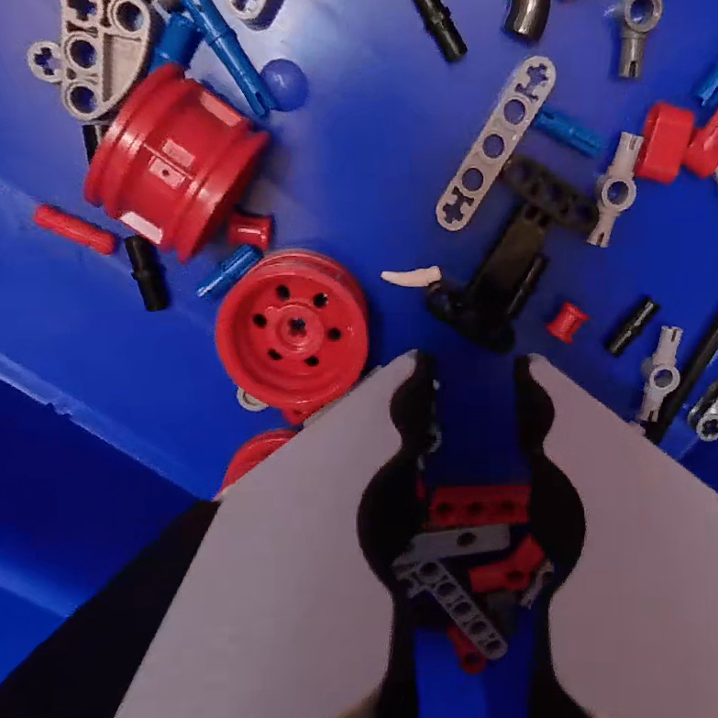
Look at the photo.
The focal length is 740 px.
Compared with the surface at (x=18, y=221), is the surface at (x=14, y=590) closer to the camera? Answer in JSON.
Answer: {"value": true}
depth from camera for the surface at (x=625, y=429)
Measure in cm. A rough figure will do. Answer in JSON.
Answer: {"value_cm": 11}
How far does the surface at (x=445, y=652) lie from the point of view of this shot? Measure in cm. A rough figure will do. Answer in JSON.
Answer: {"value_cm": 20}
How far back from the lens is the surface at (x=25, y=673)? Measure in cm. A rough figure will do. Answer in JSON.
Answer: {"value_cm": 8}
